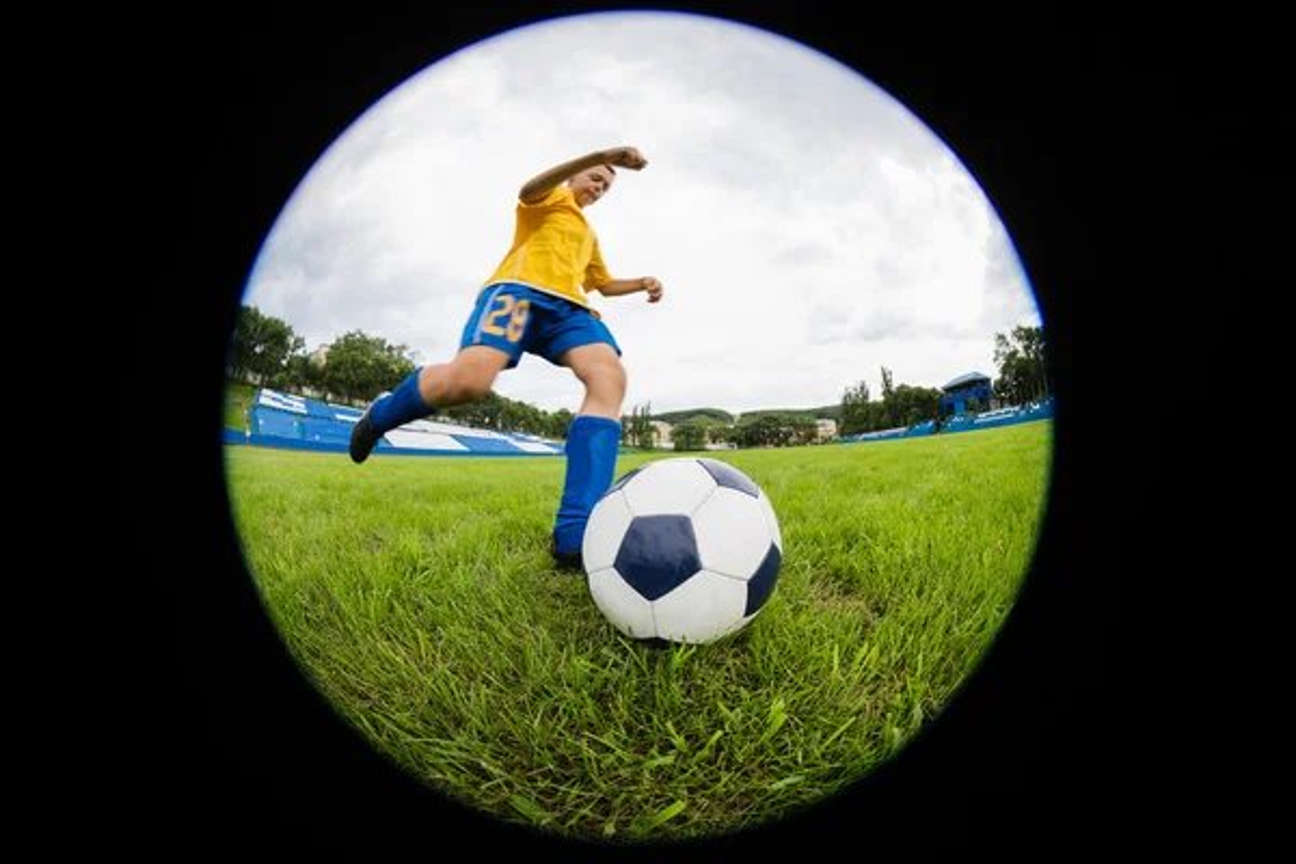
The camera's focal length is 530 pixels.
Depth difference? pixel 685,428 vs. the blue soccer sock at 584,476. Roughly is fine. Spell it out.
Answer:
Twenty-eight centimetres
Depth difference? the boy at 541,329 vs. pixel 653,627. Roughly is fine. Spell it out.
Answer:
Fifty-one centimetres
Could you estimate how far pixel 655,551 is from the camera? Roughly is fine. Spell it out.
Answer:
One hundred three centimetres
what depth is pixel 659,601 at
Roughly is fine. Spell it out.
Answer:
One hundred one centimetres
